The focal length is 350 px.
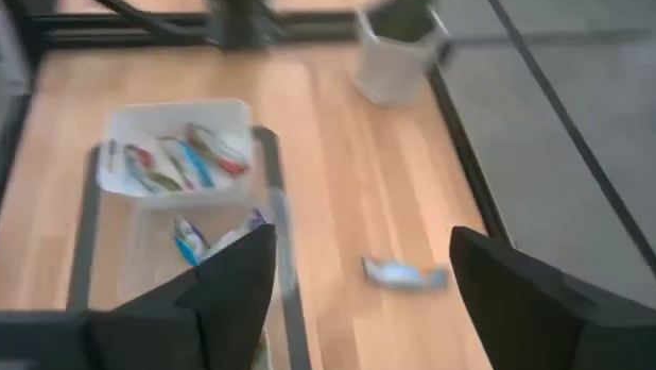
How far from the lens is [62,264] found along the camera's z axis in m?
0.459

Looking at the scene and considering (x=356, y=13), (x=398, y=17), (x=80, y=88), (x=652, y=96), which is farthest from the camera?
(x=652, y=96)

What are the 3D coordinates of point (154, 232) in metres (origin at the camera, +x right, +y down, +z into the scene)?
(-0.252, 0.068, 0.491)

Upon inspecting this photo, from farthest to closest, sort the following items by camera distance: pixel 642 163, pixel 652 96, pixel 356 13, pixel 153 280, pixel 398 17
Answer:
1. pixel 652 96
2. pixel 642 163
3. pixel 356 13
4. pixel 398 17
5. pixel 153 280

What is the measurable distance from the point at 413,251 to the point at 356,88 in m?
0.333

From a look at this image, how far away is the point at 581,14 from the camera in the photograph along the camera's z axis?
8.328 feet

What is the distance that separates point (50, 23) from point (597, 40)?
312.0 cm

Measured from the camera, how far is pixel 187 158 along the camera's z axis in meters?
0.531

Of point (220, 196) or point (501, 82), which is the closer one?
point (220, 196)

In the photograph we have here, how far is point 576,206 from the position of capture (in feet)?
5.596

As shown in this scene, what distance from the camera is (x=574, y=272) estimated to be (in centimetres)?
152.9

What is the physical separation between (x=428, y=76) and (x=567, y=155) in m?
1.608

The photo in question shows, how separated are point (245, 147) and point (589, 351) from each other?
1.755 ft

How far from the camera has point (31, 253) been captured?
46.2 cm

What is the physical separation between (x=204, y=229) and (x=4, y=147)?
352 millimetres

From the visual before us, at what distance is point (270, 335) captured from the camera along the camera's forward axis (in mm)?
448

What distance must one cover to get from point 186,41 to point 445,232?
1.969 feet

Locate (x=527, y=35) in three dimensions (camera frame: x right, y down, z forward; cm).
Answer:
(138.8, -104.0, 233.9)

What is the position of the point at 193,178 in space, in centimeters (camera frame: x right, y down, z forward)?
(-20.7, -1.1, 52.3)

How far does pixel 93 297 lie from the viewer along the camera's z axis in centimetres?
44.5

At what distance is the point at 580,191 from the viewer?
1.756 metres

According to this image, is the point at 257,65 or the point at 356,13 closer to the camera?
the point at 257,65

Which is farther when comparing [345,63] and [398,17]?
[345,63]
